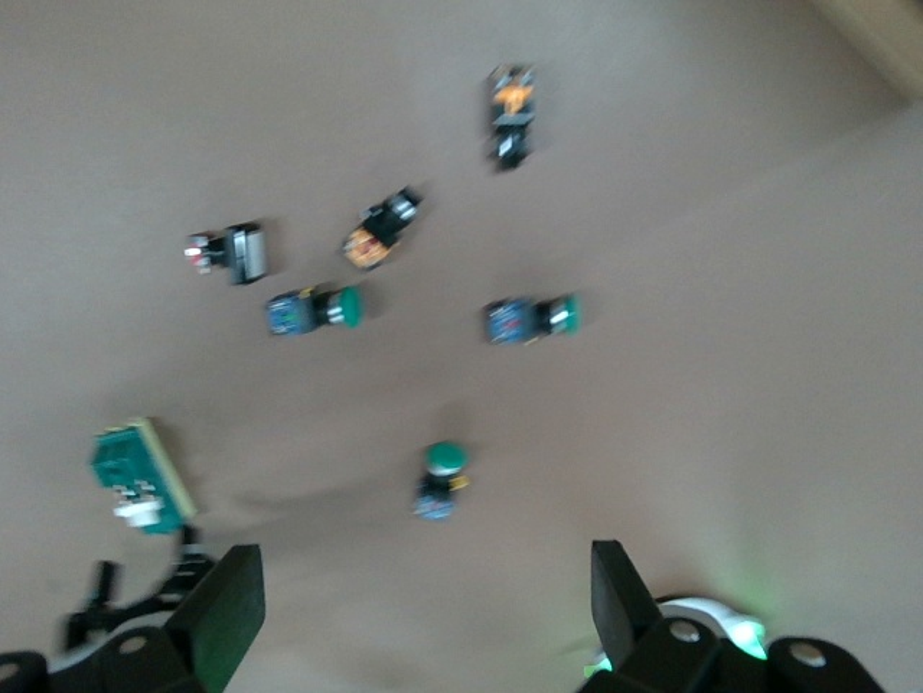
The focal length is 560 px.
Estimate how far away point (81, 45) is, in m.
0.448
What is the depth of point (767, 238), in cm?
50.6
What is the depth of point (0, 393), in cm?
55.2
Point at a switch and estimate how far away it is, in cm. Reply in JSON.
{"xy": [140, 475], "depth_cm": 53.9}
